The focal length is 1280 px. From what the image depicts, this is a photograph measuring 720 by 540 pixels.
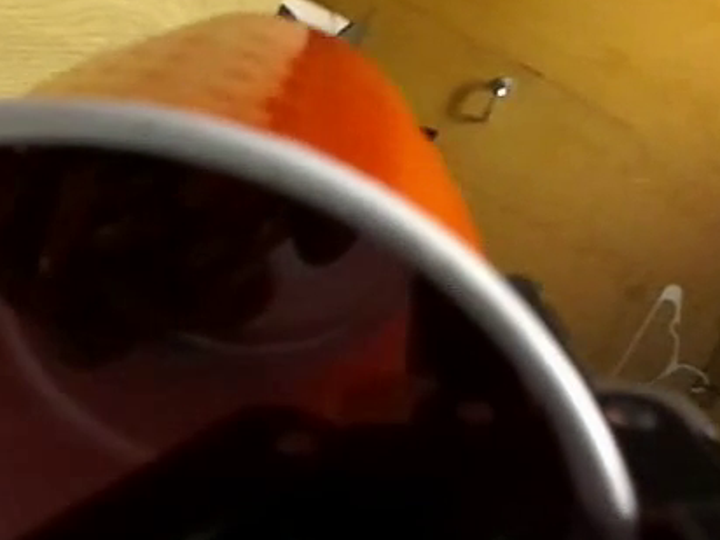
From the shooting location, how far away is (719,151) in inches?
134.38

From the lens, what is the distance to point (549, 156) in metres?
3.423

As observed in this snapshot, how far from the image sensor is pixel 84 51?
0.515 metres

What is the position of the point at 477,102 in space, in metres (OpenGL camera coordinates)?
(0.300, 0.440, -3.394)

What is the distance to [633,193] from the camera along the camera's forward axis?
3438 millimetres

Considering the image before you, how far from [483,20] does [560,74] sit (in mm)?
243

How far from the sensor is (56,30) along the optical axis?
477mm

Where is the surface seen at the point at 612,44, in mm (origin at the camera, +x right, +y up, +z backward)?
(637, 580, -3367)

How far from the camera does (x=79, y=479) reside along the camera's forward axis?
17.8cm

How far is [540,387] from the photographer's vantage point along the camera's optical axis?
0.109 m

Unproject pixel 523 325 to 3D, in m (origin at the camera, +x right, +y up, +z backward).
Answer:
(0.013, -0.004, -0.106)

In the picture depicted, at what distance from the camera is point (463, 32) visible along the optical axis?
11.035 ft

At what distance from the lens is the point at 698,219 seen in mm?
3446
